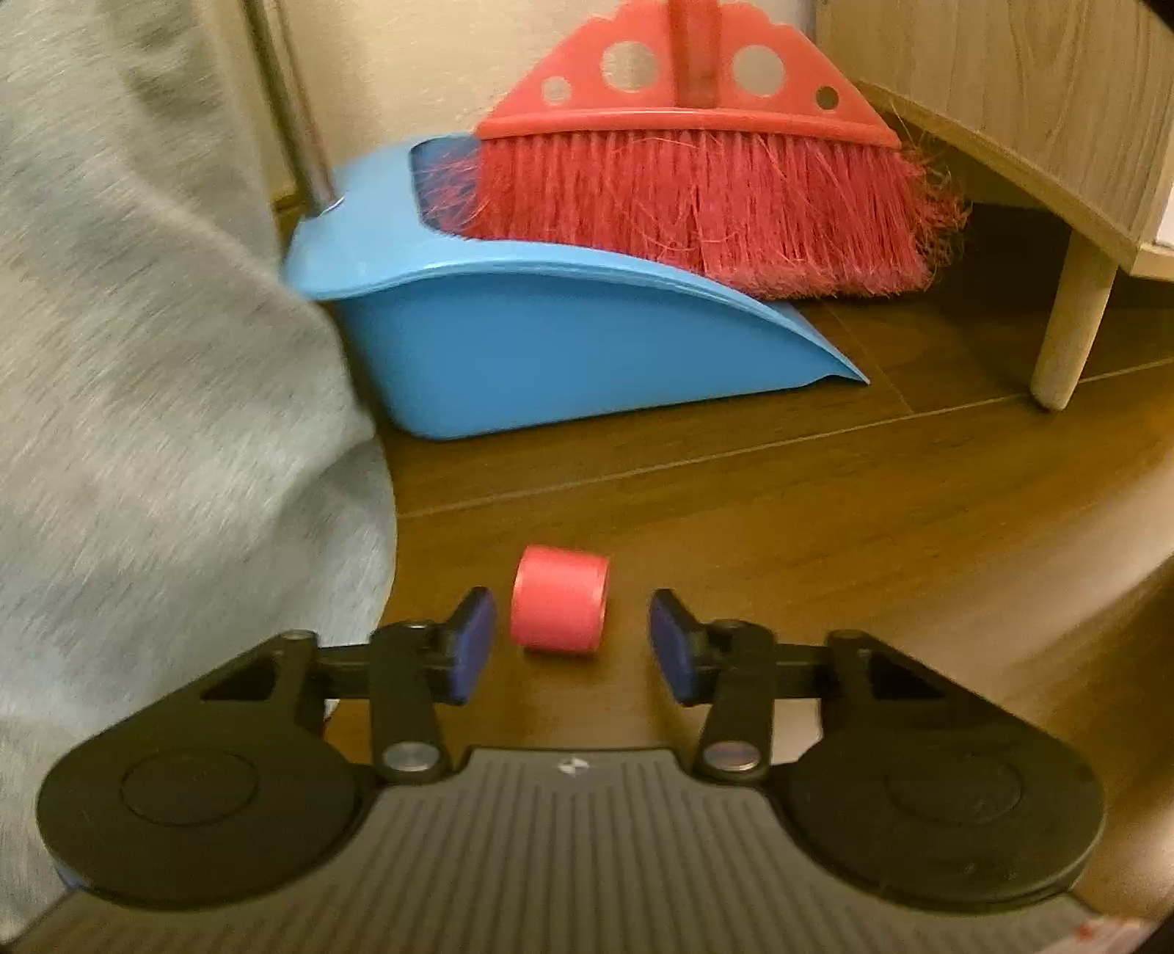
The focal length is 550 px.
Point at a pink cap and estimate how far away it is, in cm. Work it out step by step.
Pixel: (560, 588)
Edge pixels: (552, 651), (565, 551)
Apparent size = √((565 - 552)² + (651 - 551)²) = 101 px
Actual size ≈ 2.9 cm
Depth = focal length · actual size / apparent size = 550 · 2.9 / 101 = 15.8 cm
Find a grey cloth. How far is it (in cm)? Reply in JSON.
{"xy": [197, 492], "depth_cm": 10.5}
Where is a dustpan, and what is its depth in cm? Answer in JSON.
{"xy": [470, 336], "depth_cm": 18.9}
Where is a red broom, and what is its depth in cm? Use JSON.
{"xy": [789, 194], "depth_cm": 23.9}
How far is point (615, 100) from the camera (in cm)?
23.0
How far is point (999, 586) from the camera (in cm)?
15.6
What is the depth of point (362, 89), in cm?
28.9
